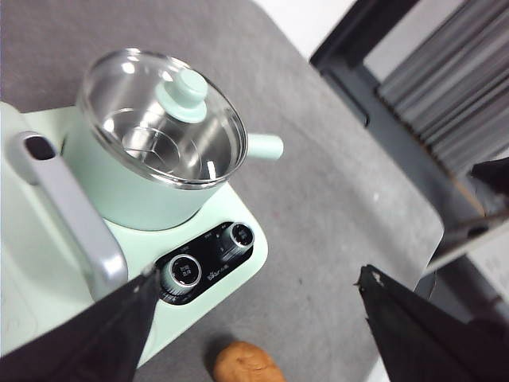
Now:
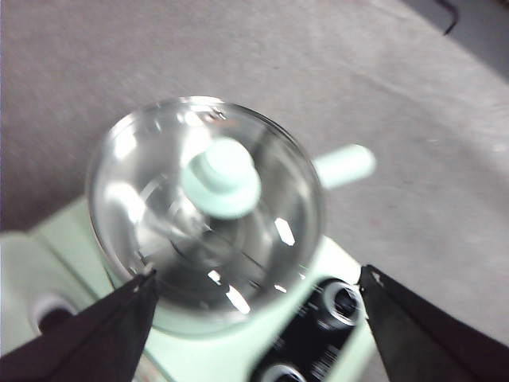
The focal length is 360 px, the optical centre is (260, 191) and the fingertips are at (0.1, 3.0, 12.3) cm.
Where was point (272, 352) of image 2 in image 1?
[177, 251]
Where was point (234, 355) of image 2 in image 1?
[148, 245]
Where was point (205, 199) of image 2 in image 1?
[171, 104]
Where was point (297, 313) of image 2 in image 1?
[201, 234]
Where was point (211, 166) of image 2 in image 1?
[183, 81]
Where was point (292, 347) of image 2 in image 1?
[193, 253]
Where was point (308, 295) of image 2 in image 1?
[213, 227]
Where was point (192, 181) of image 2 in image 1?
[164, 94]
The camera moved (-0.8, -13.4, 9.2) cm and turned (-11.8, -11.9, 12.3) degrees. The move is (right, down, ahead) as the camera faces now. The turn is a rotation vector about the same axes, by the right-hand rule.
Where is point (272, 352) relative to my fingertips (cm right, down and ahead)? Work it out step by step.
In image 1: (177, 251)
Lens distortion: small
Without the rotation = (177, 251) rotated by (11.8, 11.9, -12.3) degrees = (260, 184)
Parallax in y = 184 - 352 = -168 px
Pixels from centre = 184 - 191 = -7 px
Depth = (focal length * move down - pixels from centre * move ahead) / parallax = (360 * (-13.4) - (-7) * 9.2) / (-168) = (-4824 - (-64.4)) / (-168) = -4759.6 / (-168) = 28.3 cm
Right of the camera = (x - centre x) * depth / focal length = (272 - 260) * 28.3 / 360 = 0.9 cm
Down from the camera = (y - centre y) * depth / focal length = (352 - 191) * 28.3 / 360 = 12.7 cm
From the fingertips = (right, down, depth) - fingertips = (0.9, 12.7, 28.3) - (0.1, 3.0, 12.3) = (0.8, 9.7, 16.0) cm
Between the fingers? no
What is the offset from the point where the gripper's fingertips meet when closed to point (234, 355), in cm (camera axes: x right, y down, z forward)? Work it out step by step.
In image 1: (148, 245)
Lens distortion: small
Without the rotation = (148, 245) rotated by (11.8, 11.9, -12.3) degrees = (232, 184)
Parallax in y = 184 - 355 = -171 px
Pixels from centre = 184 - 191 = -7 px
Depth = (focal length * move down - pixels from centre * move ahead) / parallax = (360 * (-13.4) - (-7) * 9.2) / (-171) = (-4824 - (-64.4)) / (-171) = -4759.6 / (-171) = 27.8 cm
Right of the camera = (x - centre x) * depth / focal length = (234 - 260) * 27.8 / 360 = -2.0 cm
Down from the camera = (y - centre y) * depth / focal length = (355 - 191) * 27.8 / 360 = 12.7 cm
From the fingertips = (right, down, depth) - fingertips = (-2.0, 12.7, 27.8) - (0.1, 3.0, 12.3) = (-2.1, 9.7, 15.5) cm
Between the fingers? no
